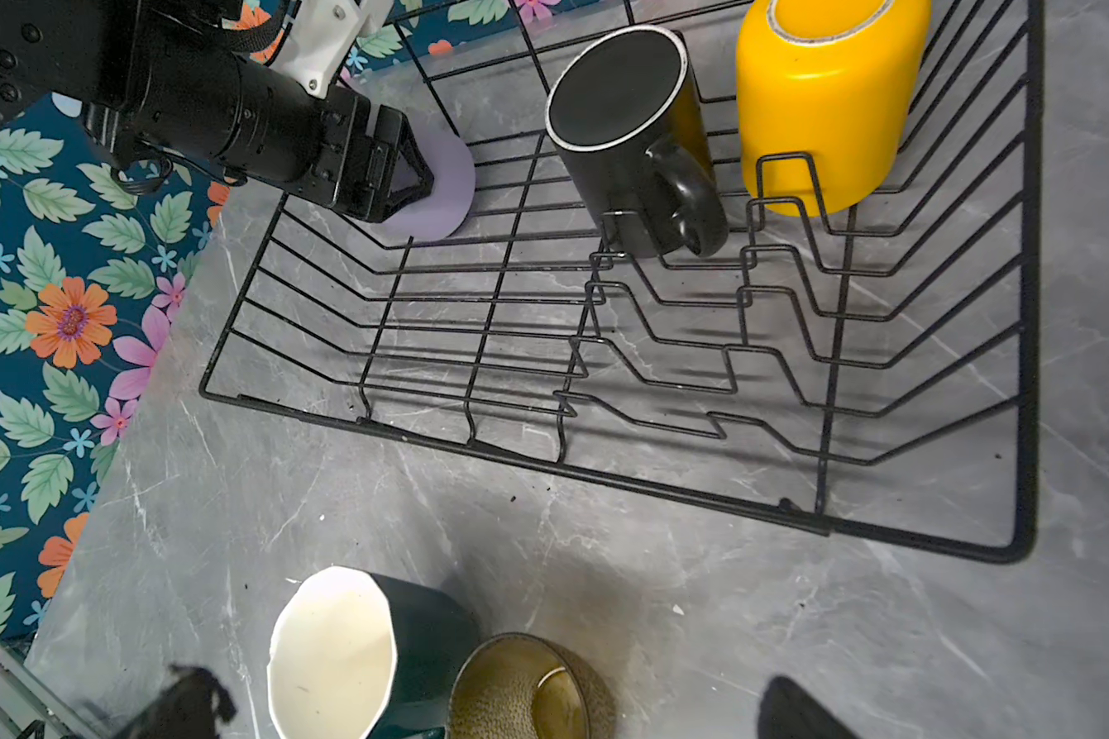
For the black mug located at (626,131), the width is 7.7 centimetres.
The dish rack appears at a camera distance of 31.9 centimetres.
The camera is separated from the black mug located at (626,131) by 28.7 centimetres.
